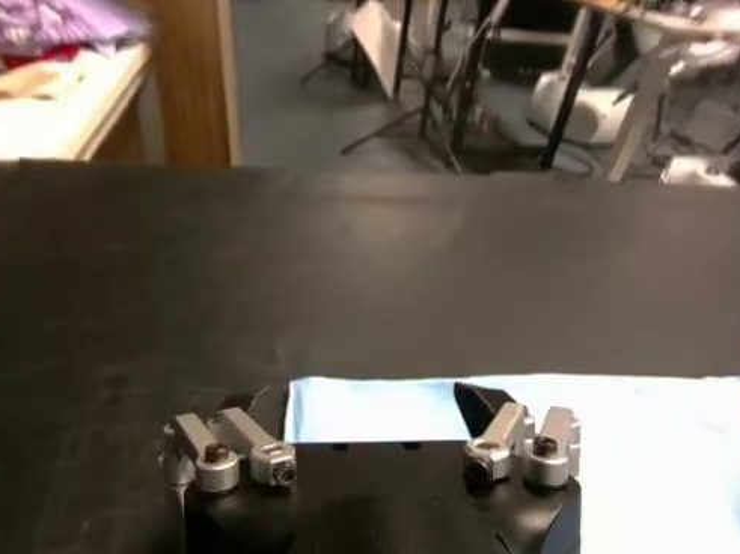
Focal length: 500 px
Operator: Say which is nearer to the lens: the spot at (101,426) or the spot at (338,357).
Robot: the spot at (101,426)
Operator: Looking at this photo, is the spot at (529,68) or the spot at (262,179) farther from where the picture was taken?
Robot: the spot at (529,68)
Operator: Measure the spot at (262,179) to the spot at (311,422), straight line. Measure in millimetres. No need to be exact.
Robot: roughly 249 millimetres
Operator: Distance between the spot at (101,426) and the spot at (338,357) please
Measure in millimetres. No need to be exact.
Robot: roughly 129 millimetres
